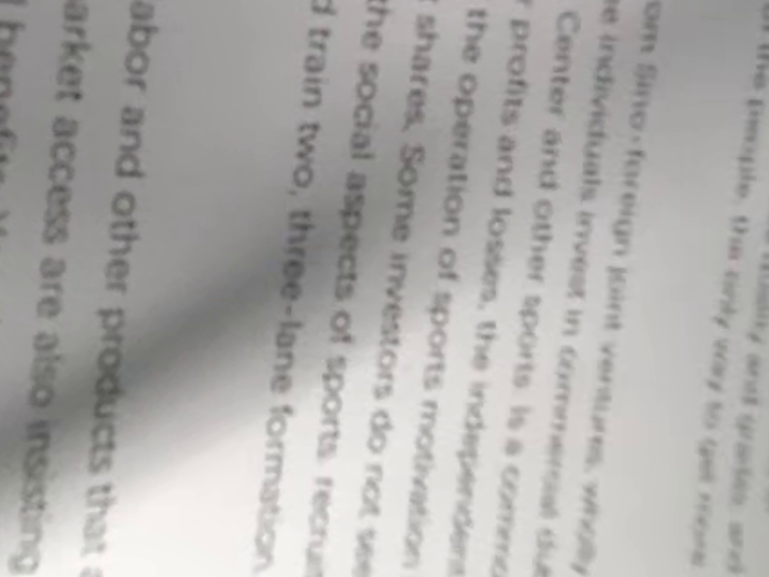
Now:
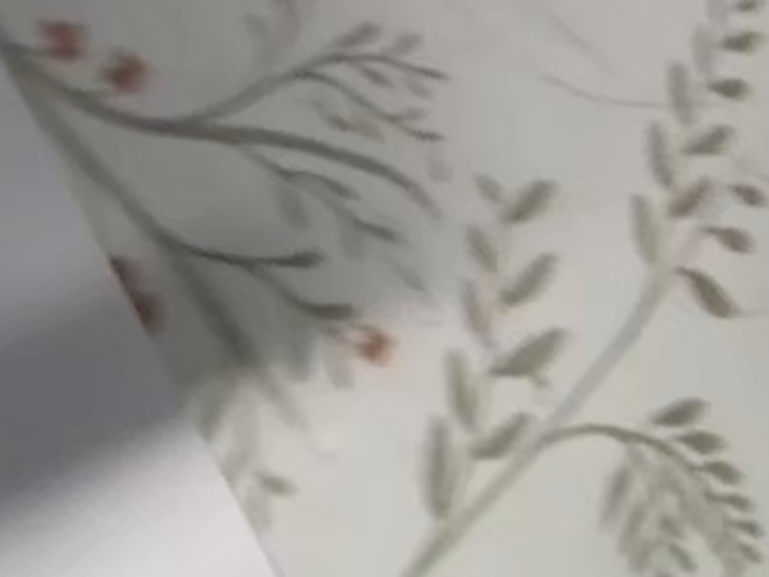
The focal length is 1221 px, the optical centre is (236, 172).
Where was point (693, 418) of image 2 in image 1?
out of view
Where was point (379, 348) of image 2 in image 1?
out of view
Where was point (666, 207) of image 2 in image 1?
out of view
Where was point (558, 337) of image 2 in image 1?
out of view
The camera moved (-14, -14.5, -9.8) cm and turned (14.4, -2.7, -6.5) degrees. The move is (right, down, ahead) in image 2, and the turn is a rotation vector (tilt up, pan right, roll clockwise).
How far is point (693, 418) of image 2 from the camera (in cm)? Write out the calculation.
Match in image 1: out of view, so can't triangulate
Depth ~ 15.8 cm
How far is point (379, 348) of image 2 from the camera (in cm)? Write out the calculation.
Match in image 1: out of view, so can't triangulate
Depth ~ 13.3 cm
